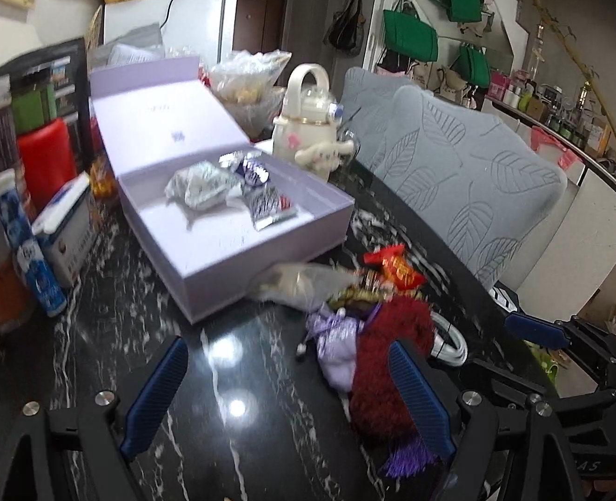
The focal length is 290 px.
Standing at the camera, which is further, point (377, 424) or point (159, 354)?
point (377, 424)

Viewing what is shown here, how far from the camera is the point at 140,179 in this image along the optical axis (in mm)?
334

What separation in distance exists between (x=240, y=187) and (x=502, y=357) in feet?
1.344

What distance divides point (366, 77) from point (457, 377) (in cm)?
104.4

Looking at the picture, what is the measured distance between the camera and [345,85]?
992 mm

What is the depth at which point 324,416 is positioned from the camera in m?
0.197

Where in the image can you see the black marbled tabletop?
(193, 363)

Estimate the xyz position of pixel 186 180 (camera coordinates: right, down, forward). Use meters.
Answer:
(-0.154, -0.090, 0.334)

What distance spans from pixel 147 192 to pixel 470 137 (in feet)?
1.993

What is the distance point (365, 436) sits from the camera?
186 millimetres

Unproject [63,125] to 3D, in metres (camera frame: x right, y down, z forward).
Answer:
(-0.309, -0.167, 0.240)

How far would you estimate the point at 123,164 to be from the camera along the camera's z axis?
31.9 cm

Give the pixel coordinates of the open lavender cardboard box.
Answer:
(240, 243)

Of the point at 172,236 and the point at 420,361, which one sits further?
the point at 172,236

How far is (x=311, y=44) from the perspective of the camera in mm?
2620

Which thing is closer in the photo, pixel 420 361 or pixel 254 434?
pixel 420 361

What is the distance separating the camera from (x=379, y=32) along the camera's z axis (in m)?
1.546

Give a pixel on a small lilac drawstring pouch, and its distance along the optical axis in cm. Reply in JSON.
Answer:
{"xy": [336, 346], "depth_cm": 21.6}

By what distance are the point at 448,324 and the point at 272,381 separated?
0.194 meters

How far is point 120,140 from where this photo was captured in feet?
1.092
